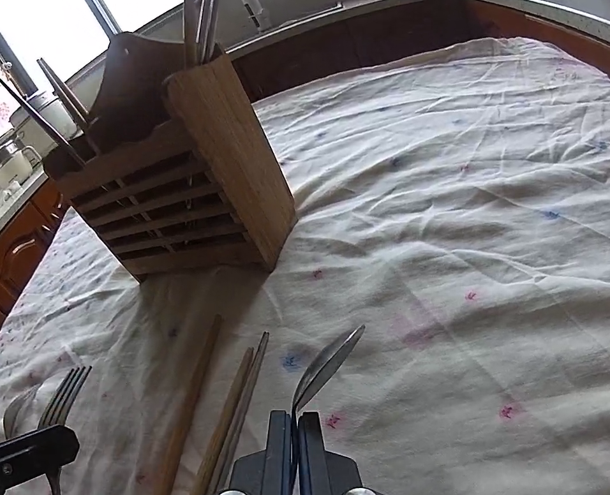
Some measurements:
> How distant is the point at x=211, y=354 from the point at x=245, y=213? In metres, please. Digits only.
0.088
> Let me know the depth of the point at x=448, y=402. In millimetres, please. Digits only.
145
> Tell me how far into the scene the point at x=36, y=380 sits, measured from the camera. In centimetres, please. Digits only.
27.4
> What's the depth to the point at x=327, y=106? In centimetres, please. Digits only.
45.4
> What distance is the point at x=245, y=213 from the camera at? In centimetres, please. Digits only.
24.0
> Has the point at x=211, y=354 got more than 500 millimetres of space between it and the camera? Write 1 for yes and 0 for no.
0
